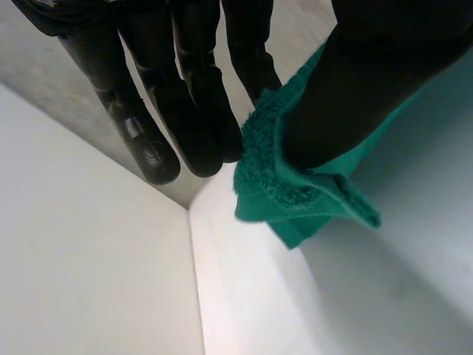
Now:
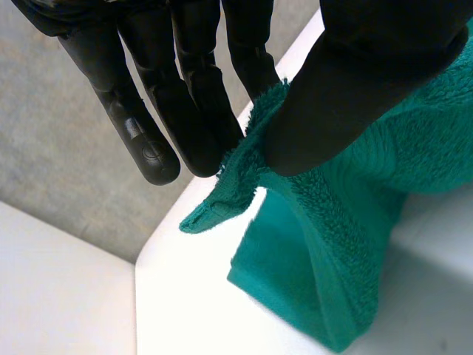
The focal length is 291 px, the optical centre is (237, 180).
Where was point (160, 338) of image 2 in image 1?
[218, 266]
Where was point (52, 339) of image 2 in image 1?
[135, 253]
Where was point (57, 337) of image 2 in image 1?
[139, 252]
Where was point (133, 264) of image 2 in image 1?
[187, 209]
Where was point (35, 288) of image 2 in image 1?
[119, 214]
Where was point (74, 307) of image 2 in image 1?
[147, 234]
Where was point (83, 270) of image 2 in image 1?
[150, 207]
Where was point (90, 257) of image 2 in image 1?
[154, 198]
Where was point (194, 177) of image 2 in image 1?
hidden
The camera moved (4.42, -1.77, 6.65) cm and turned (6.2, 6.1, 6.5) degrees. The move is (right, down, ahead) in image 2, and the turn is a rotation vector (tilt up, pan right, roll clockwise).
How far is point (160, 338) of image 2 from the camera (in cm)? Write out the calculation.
Match in image 1: (218, 266)
Lens distortion: small
Corrected for the turn = (218, 266) rotated by (-6.2, -6.1, -6.5) degrees = (197, 306)
Parallax in x = 197 − 160 = 37 px
Pixels from centre = 197 − 237 = -40 px
Depth = (focal length × move right − pixels from centre × move ahead) / parallax = (291 × 4.42 − (-40) × 6.65) / 37 = (1286.22 − (-266)) / 37 = 1552.22 / 37 = 42.0 cm
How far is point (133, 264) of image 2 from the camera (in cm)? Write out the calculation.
Match in image 1: (187, 209)
Lens distortion: small
Corrected for the turn = (187, 209) rotated by (-6.2, -6.1, -6.5) degrees = (159, 250)
Parallax in x = 159 − 133 = 26 px
Pixels from centre = 159 − 237 = -78 px
Depth = (focal length × move right − pixels from centre × move ahead) / parallax = (291 × 4.42 − (-78) × 6.65) / 26 = (1286.22 − (-518.7)) / 26 = 1804.92 / 26 = 69.4 cm
